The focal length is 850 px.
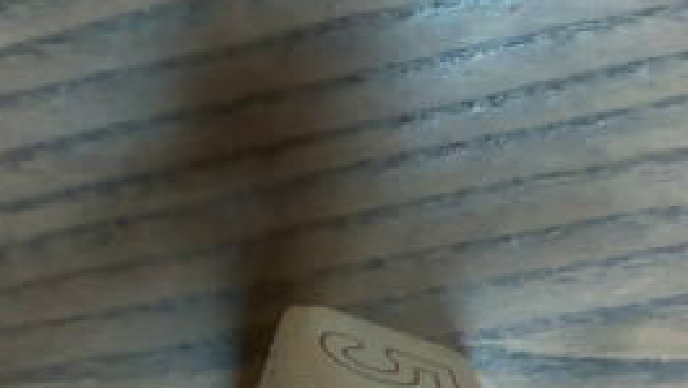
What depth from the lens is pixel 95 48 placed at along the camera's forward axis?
11.9 cm

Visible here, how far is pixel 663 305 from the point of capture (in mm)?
130

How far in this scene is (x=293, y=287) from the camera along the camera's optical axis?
0.127 meters

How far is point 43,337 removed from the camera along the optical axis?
12.7cm

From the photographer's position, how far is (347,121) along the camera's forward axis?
0.403ft

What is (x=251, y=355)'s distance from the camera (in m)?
0.129

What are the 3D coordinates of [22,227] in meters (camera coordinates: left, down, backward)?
(0.047, 0.005, -0.124)

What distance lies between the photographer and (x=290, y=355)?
0.109 m

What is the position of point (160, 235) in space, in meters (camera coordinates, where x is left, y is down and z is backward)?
(0.027, 0.006, -0.125)

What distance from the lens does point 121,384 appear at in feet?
0.423

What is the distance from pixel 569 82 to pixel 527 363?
0.043 m

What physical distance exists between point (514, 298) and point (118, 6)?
7.2 centimetres

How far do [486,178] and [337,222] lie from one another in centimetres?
2.3

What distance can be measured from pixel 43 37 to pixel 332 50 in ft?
0.136

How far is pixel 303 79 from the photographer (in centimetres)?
12.1

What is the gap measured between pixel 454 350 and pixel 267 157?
0.040m

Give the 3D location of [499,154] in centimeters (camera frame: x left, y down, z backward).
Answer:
(-2.3, -0.6, -12.5)
